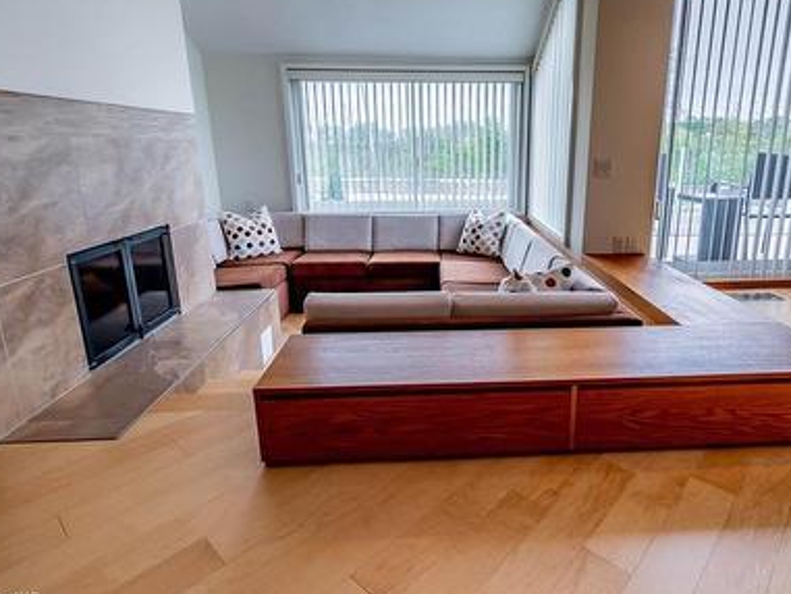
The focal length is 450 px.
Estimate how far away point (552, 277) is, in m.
2.27
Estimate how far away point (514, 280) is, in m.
2.27
